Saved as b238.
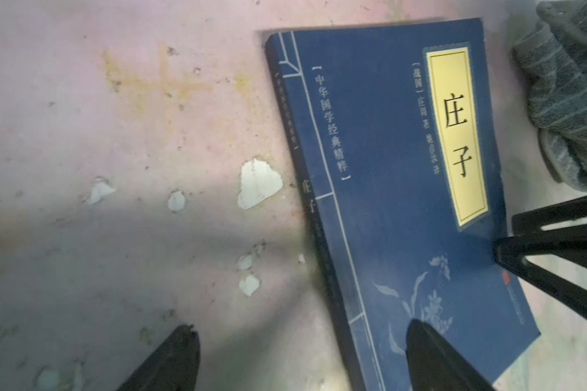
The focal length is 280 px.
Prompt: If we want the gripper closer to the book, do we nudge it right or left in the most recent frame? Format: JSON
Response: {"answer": "right"}

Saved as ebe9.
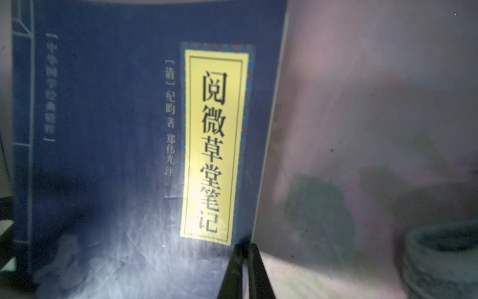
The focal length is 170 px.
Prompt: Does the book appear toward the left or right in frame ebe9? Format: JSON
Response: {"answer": "left"}

